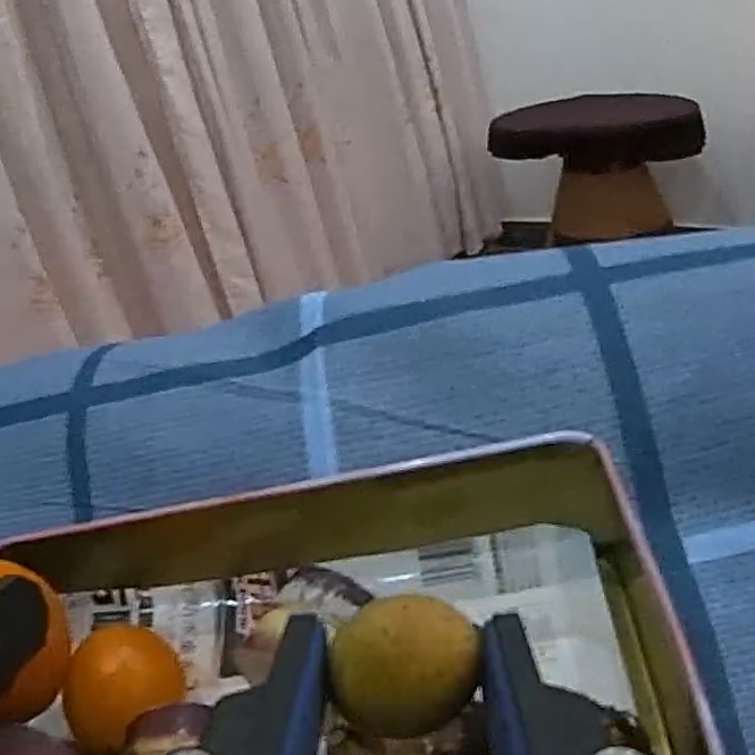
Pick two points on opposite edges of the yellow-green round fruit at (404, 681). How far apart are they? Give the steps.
True size ≈ 2.4 cm
Opposite edges: (404, 595), (404, 737)
Apparent size = 737 - 595 = 142 px
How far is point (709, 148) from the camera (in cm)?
197.3
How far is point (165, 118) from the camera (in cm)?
123.4
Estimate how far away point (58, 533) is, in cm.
20.2
